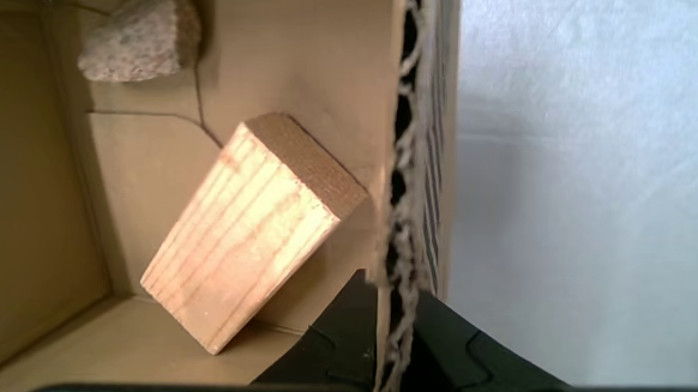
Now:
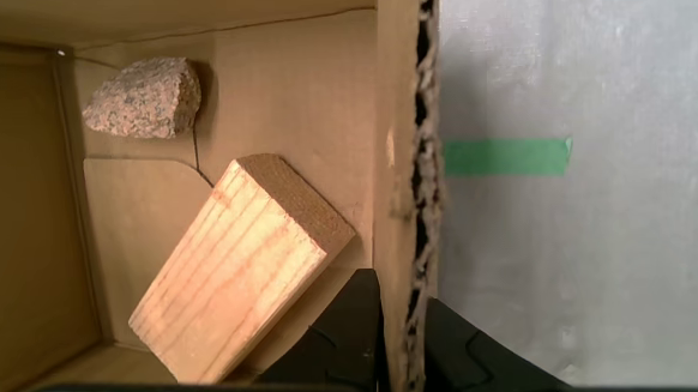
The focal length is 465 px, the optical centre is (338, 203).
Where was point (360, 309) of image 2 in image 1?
on the gripper
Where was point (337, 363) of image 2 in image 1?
on the gripper
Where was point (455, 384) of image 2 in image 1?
on the gripper
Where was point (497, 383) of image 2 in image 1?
on the gripper
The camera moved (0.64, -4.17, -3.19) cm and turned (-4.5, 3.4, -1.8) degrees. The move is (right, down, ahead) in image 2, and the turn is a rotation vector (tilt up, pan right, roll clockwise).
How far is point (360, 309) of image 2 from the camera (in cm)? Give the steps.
In image 1: it moves with the camera, so can't triangulate
Depth by eye: about 8.1 cm
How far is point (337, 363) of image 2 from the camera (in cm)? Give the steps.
In image 1: it moves with the camera, so can't triangulate
Depth by eye: about 6.2 cm
